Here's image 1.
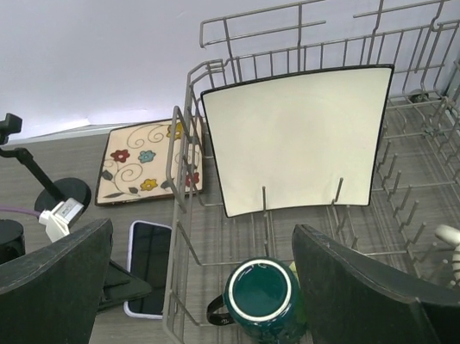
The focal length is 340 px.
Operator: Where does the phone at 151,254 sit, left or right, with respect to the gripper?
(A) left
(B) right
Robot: (A)
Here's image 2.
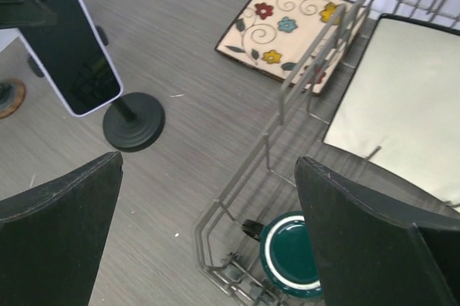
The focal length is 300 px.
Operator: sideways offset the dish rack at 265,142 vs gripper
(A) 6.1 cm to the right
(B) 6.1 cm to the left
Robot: (A)
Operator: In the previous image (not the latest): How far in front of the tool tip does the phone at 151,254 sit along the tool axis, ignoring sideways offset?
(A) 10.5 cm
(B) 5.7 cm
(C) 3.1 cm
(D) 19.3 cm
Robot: (D)
